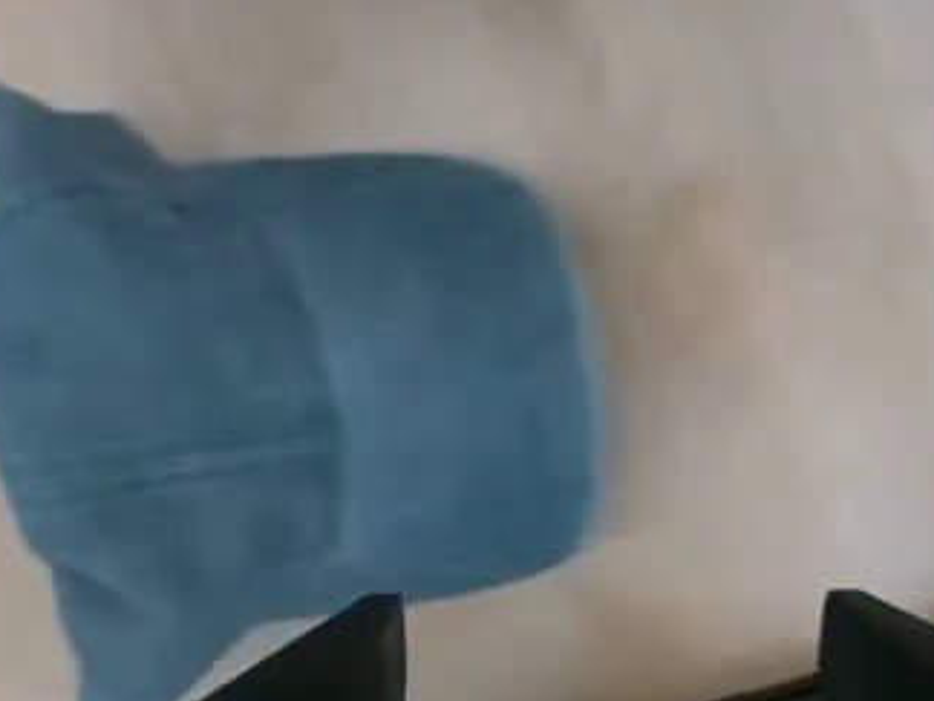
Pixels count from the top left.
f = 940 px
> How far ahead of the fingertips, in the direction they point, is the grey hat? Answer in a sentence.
The along-axis distance from the fingertips to the grey hat works out to 166 mm.
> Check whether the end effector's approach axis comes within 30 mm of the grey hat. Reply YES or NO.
NO
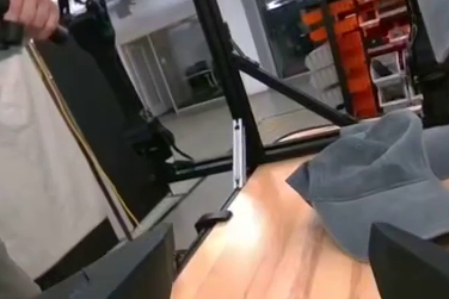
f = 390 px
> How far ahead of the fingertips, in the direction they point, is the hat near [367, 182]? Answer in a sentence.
The along-axis distance from the fingertips to the hat near [367, 182] works out to 306 mm.
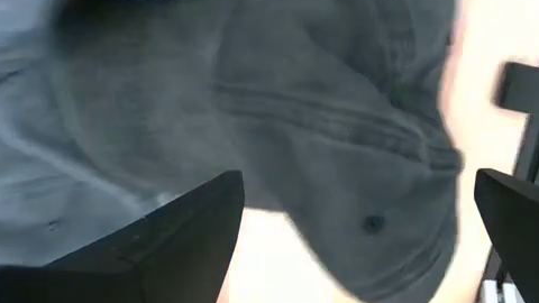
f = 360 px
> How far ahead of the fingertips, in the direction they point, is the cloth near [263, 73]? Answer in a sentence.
The along-axis distance from the fingertips to the cloth near [263, 73] works out to 76 mm.
